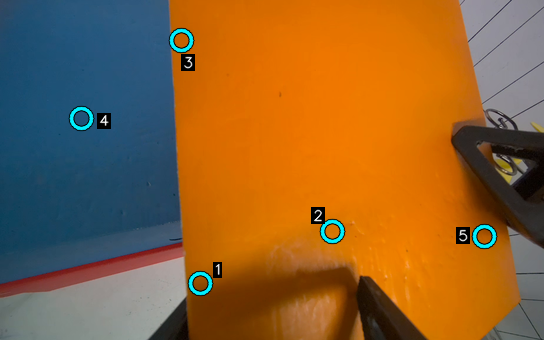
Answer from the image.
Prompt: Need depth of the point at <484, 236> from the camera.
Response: 144 mm

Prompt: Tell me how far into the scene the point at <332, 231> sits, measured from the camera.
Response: 87 mm

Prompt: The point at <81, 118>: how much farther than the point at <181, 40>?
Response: 126 mm

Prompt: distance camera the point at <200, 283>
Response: 67 mm

